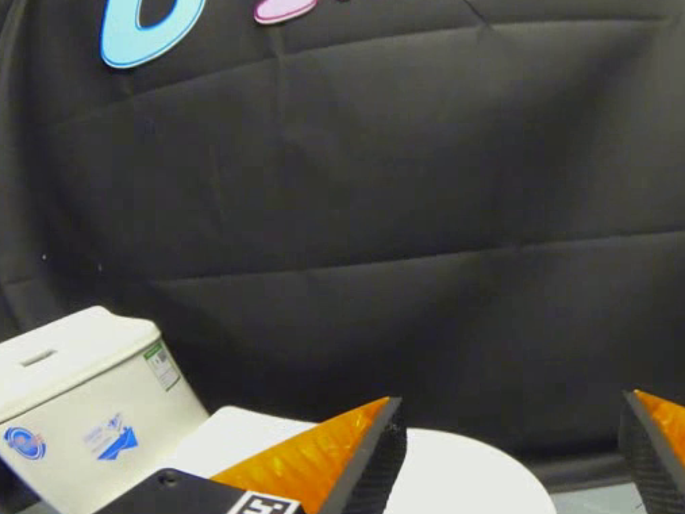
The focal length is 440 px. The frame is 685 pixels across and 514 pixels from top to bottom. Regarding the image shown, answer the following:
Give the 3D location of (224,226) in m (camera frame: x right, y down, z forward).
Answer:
(-0.227, -0.057, 0.803)

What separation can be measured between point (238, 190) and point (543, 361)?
0.634 meters

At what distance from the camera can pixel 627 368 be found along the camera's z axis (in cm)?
62.7

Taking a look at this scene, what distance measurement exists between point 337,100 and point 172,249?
1.608ft

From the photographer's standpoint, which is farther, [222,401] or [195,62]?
[222,401]

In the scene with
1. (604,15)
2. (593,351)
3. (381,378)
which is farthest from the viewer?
(381,378)

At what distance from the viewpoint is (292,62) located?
0.657 meters

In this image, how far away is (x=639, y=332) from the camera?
1.965 ft

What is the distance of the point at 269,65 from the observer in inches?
26.43

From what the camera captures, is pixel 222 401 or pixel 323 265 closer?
pixel 323 265

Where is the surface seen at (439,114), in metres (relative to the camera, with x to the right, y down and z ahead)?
(0.137, -0.243, 0.607)

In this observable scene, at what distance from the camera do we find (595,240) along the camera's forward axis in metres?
0.582

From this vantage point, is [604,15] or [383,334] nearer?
[604,15]

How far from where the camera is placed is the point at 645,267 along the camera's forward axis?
563 mm

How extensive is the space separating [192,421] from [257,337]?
11.83 inches

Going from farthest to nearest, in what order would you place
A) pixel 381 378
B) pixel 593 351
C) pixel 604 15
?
1. pixel 381 378
2. pixel 593 351
3. pixel 604 15

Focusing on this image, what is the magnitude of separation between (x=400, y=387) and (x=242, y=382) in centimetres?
36.0

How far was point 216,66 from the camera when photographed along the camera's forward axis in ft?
2.298

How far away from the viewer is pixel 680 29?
1.370 feet

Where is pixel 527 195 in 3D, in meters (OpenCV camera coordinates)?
(0.274, -0.105, 0.601)

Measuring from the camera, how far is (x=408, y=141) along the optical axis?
638 millimetres

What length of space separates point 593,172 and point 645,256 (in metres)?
0.180

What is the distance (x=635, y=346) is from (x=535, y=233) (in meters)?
0.302
